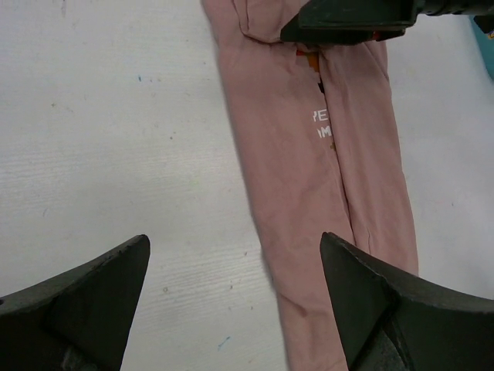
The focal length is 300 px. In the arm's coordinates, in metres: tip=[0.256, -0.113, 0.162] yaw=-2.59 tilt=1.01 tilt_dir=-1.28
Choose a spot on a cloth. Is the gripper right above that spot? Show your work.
Cloth: at (314, 182)
Spot straight below the gripper: (180, 230)
Error right in the image ≈ 0.152 m
Error up in the image ≈ 0.056 m
Image right, in the arm's axes = (cos(yaw), sin(yaw)) = (cos(-2.59), sin(-2.59)) = (-0.852, -0.524)
Image up, in the arm's axes = (-sin(yaw), cos(yaw)) = (0.524, -0.852)
Move = error right · image right + error up · image up = 0.152 · (-0.852, -0.524) + 0.056 · (0.524, -0.852) = (-0.100, -0.127) m
Target = tip + move = (0.256, -0.113) + (-0.100, -0.127) = (0.156, -0.240) m
Length of the move = √((-0.100)² + (-0.127)²) = 0.162 m
Lined up (within 0.02 m)? 0.162 ≥ 0.02, so no
